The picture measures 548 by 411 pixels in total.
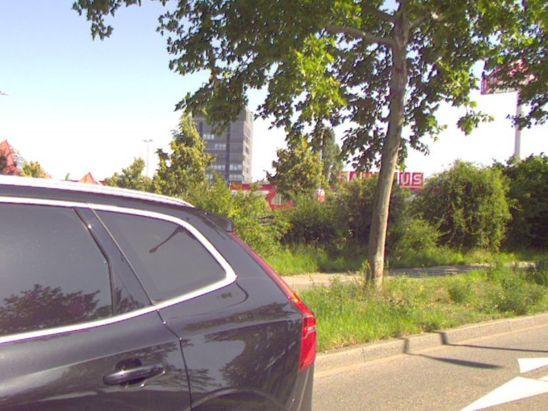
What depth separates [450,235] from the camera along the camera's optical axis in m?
30.4

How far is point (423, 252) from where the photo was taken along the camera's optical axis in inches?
1092

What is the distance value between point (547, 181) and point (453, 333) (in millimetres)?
28959

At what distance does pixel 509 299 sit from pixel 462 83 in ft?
12.0

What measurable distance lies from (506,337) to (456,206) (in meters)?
20.5

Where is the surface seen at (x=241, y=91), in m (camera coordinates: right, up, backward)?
(-0.73, 2.33, -14.07)

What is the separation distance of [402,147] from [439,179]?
1694 centimetres

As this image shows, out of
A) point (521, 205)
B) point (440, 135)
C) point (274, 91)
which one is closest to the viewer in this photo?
point (274, 91)

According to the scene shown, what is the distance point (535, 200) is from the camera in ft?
126

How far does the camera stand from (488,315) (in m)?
10.8

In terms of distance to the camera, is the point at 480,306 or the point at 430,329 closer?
the point at 430,329

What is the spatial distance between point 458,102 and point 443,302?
4.43 metres

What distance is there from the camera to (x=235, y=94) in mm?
12280

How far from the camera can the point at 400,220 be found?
2828cm

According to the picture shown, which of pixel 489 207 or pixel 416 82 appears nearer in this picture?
pixel 416 82

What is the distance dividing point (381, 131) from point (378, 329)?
6.63m

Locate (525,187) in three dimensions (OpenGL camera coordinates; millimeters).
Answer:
(11602, 763, -34355)

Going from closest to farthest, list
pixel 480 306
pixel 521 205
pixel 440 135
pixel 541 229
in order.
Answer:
pixel 480 306 → pixel 440 135 → pixel 521 205 → pixel 541 229

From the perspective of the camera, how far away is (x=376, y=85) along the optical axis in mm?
14610

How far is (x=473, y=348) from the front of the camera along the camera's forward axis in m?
8.86

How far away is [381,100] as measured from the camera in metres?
14.2

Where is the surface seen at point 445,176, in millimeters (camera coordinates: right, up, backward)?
(7073, 1159, -30090)

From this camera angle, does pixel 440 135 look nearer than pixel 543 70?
Yes
